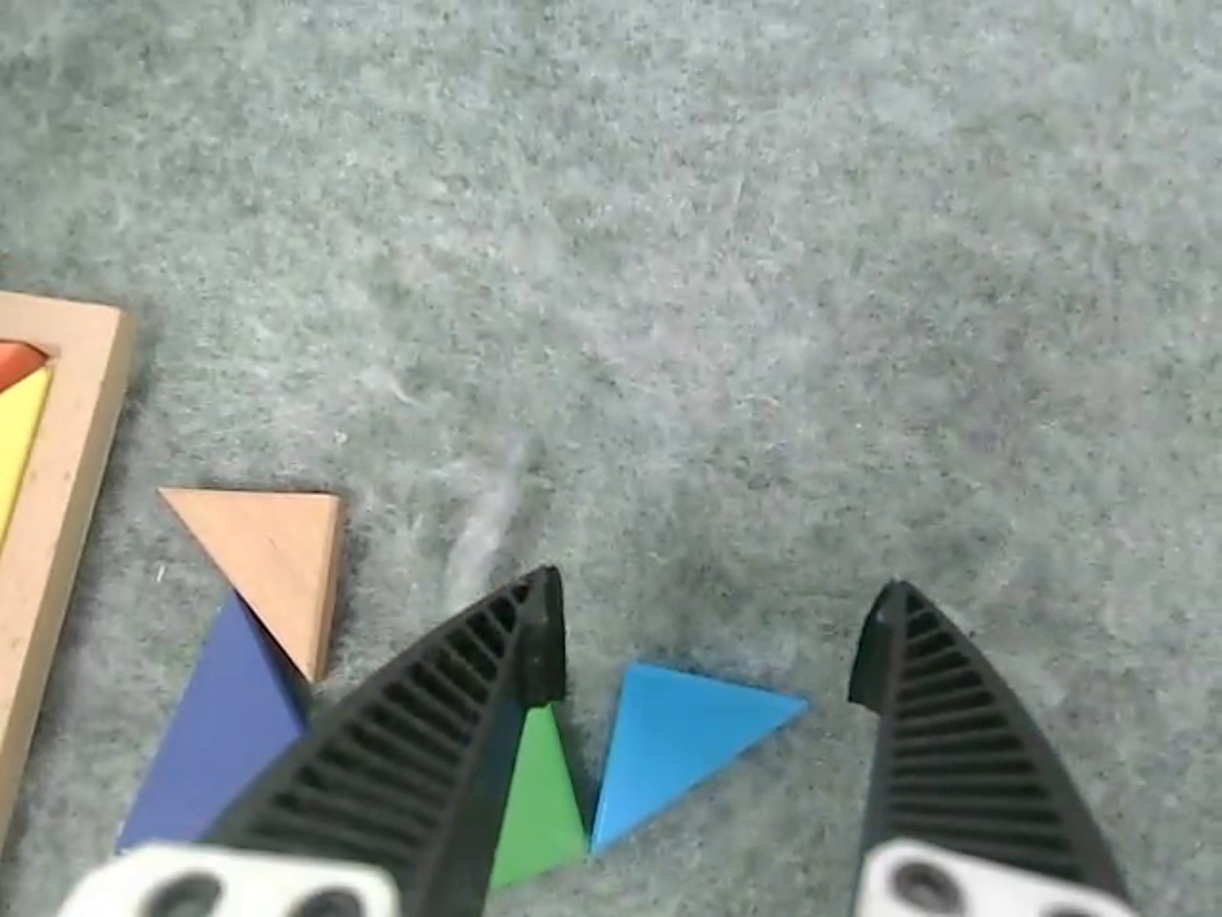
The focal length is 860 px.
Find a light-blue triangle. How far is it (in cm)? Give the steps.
Position in the image: (684, 725)
Opposite edges: (629, 672), (702, 780)
Span in pixels = √((702 - 629)² + (780 - 672)²) = 130 px
Actual span ≈ 2.4 cm
Depth = focal length · actual span / span in pixels = 860 · 2.4 / 130 = 15.9 cm
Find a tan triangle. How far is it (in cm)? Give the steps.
Position in the image: (273, 543)
Opposite edges: (235, 588), (341, 505)
Span in pixels = √((341 - 235)² + (588 - 505)²) = 135 px
Actual span ≈ 2.6 cm
Depth = focal length · actual span / span in pixels = 860 · 2.6 / 135 = 16.6 cm
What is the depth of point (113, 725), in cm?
17.2
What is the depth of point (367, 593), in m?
0.18
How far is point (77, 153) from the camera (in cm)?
20.0
